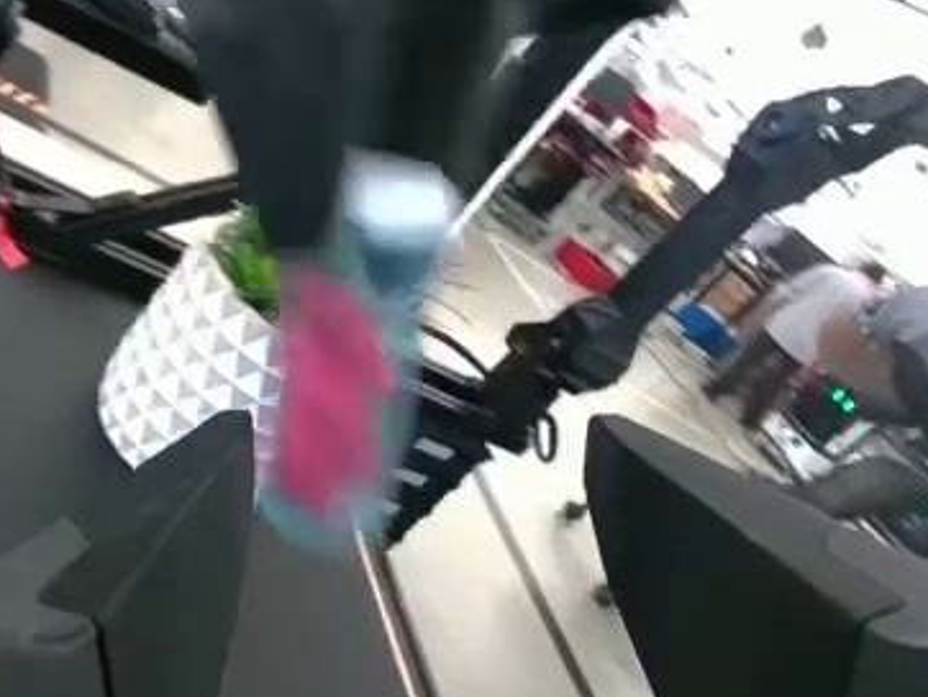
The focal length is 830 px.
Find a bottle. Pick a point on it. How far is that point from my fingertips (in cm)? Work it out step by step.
Where the fingertips would meet: pixel (425, 447), depth ≈ 11.0 cm
Bottle: pixel (337, 436), depth ≈ 13.0 cm
Forward = object depth - fingertip depth = 13.0 - 11.0 = 2.0 cm
Right of the fingertips ≈ -1.2 cm
Down from the fingertips ≈ 0.2 cm
Total distance = sqrt(forward^2 + right^2 + down^2) = sqrt(2.0^2 + (-1.2)^2 + 0.2^2) = 2.3 cm
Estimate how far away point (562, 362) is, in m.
0.806
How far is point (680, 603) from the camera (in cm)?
8.2
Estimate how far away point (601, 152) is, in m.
5.326
